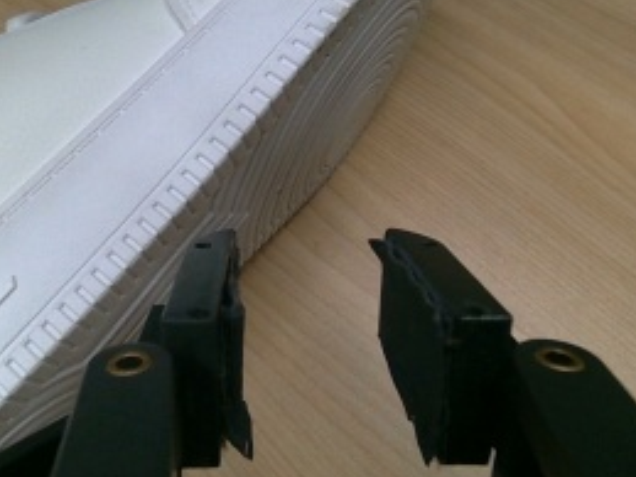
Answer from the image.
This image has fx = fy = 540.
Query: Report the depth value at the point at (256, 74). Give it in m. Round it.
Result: It's about 0.13 m away.
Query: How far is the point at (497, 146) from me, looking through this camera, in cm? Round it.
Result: It's roughly 24 cm from the lens.
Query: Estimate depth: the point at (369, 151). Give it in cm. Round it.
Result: Estimated at 24 cm.
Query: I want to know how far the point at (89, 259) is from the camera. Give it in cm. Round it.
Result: 12 cm.
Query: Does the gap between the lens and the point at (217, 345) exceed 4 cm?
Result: yes
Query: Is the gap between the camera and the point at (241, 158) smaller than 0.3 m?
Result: yes
